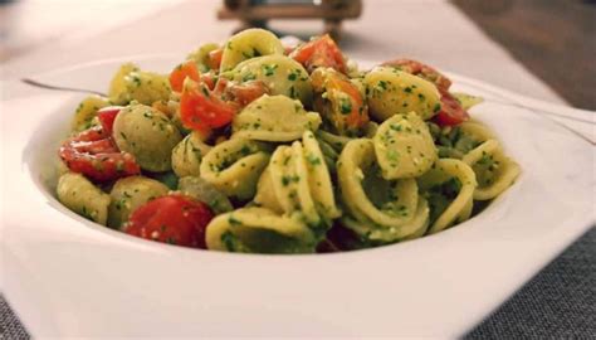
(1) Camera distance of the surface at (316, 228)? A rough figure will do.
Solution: 35 cm
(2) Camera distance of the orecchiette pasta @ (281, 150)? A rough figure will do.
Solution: 36 cm
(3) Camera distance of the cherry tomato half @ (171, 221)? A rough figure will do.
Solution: 35 cm
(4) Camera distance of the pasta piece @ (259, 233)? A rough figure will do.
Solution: 35 cm
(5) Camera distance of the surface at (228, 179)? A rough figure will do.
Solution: 36 cm
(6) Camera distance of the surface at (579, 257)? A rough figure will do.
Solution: 44 cm
